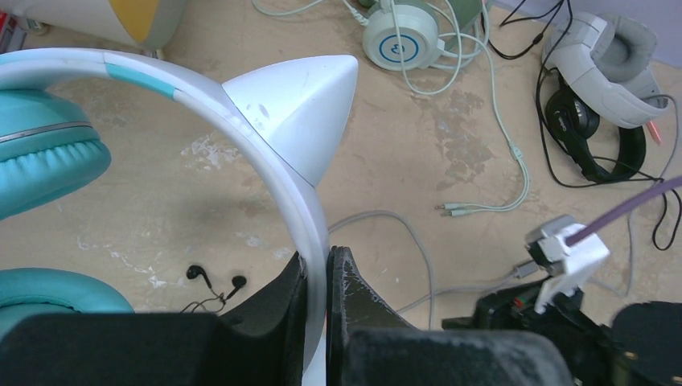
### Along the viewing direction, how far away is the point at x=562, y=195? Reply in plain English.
It's 556 millimetres away.

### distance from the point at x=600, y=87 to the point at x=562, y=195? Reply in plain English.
Approximately 169 millimetres.

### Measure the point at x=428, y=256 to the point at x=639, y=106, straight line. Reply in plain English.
361 millimetres

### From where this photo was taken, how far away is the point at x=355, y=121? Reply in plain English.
It's 480 millimetres away.

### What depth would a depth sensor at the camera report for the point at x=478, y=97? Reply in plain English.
Its depth is about 542 millimetres.

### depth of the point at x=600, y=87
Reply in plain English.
Maybe 480 millimetres.

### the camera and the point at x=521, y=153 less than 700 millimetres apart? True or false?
True.

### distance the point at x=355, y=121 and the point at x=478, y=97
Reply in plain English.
Around 211 millimetres.

